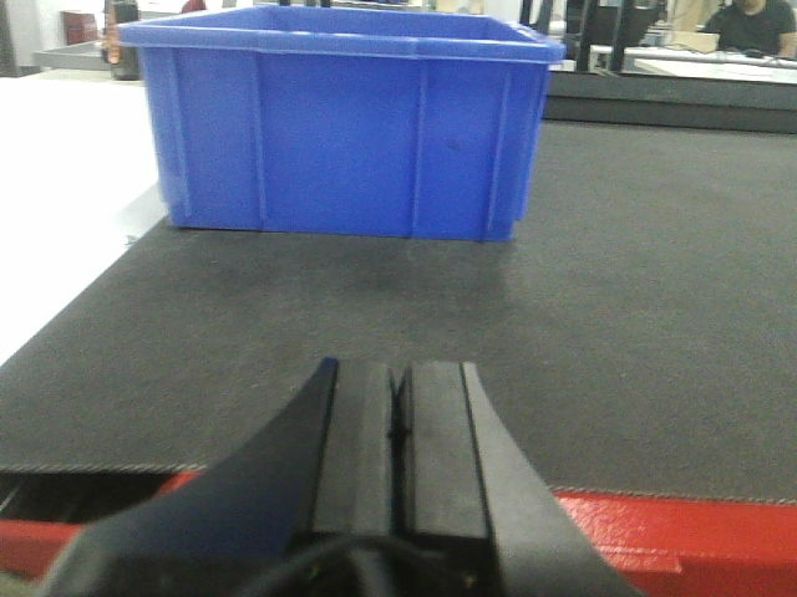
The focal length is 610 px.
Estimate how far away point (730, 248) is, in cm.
58.0
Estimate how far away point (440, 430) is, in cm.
9.9
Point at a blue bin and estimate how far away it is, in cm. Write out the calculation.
Pixel: (341, 121)
Opposite edges: (151, 112), (536, 129)
Apparent size = sqrt((536 - 151)**2 + (129 - 112)**2) = 385 px
Actual size ~ 32.4 cm
Depth = focal length * actual size / apparent size = 610 * 32.4 / 385 = 51.3 cm
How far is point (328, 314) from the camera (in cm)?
42.9
